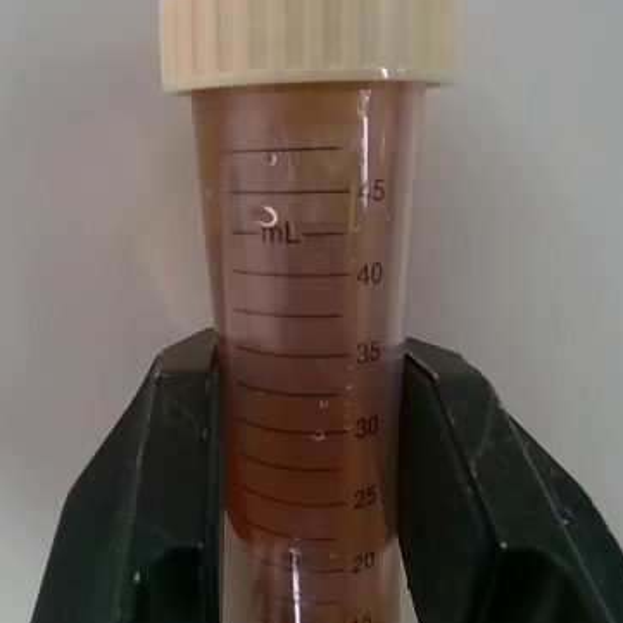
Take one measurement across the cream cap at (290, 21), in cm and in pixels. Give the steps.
Real size ~ 3.2 cm
Opposite edges: (161, 26), (458, 15)
Size in pixels = sqrt((458 - 161)**2 + (26 - 15)**2) = 297 px
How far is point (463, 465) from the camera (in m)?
0.068
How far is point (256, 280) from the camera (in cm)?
7.6
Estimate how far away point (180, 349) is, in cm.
8.7
